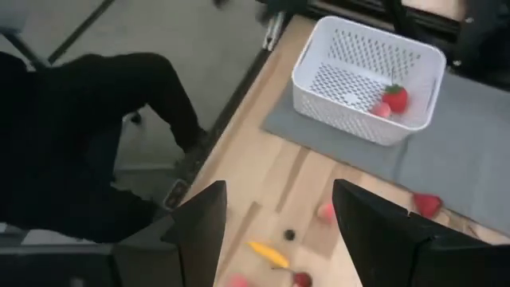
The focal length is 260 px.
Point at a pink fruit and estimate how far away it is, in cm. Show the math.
Pixel: (381, 107)
Edges: (370, 110), (390, 110)
Apparent size = 390 - 370 = 20 px
Real size ≈ 3.0 cm
Distance = focal length × real size / apparent size = 260 × 3.0 / 20 = 39.0 cm
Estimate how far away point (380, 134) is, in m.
0.374
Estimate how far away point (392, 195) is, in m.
0.383
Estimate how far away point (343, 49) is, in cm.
43.9
